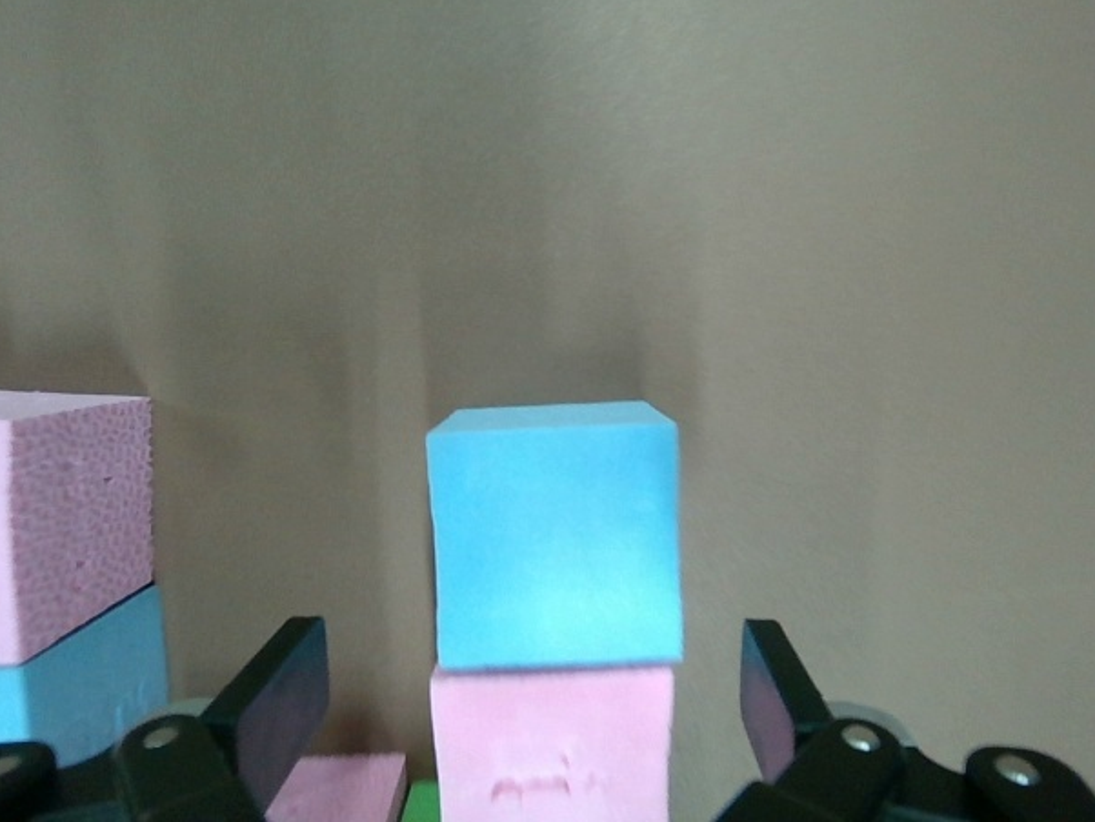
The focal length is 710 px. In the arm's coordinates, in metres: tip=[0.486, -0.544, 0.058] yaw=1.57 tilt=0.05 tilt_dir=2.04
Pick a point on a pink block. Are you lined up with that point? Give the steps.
Pink block: pixel (533, 744)
Spot straight below the gripper: (534, 659)
Error right in the picture ≈ -0.001 m
Error up in the picture ≈ -0.023 m
Picture right, in the arm's axes = (cos(yaw), sin(yaw)) = (cos(1.57), sin(1.57)) = (0.001, 1.000)
Picture up, in the arm's axes = (-sin(yaw), cos(yaw)) = (-1.000, 0.001)
Move = error right · picture right + error up · picture up = -0.001 · (0.001, 1.000) + (-0.023) · (-1.000, 0.001) = (0.023, -0.001) m
New position = tip + move = (0.486, -0.544) + (0.023, -0.001) = (0.509, -0.545) m
Distance to move = √(0.023² + (-0.001)²) = 0.023 m
Lined up (within 0.02 m)? 0.023 ≥ 0.02, so no
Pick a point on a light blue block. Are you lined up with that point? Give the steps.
Light blue block: pixel (73, 699)
Spot straight below the gripper: (534, 659)
Error right in the picture ≈ -0.122 m
Error up in the picture ≈ -0.017 m
Picture right, in the arm's axes = (cos(yaw), sin(yaw)) = (cos(1.57), sin(1.57)) = (0.001, 1.000)
Picture up, in the arm's axes = (-sin(yaw), cos(yaw)) = (-1.000, 0.001)
Move = error right · picture right + error up · picture up = -0.122 · (0.001, 1.000) + (-0.017) · (-1.000, 0.001) = (0.017, -0.122) m
New position = tip + move = (0.486, -0.544) + (0.017, -0.122) = (0.503, -0.666) m
Distance to move = √(0.017² + (-0.122)²) = 0.123 m
Lined up (within 0.02 m)? 0.123 ≥ 0.02, so no
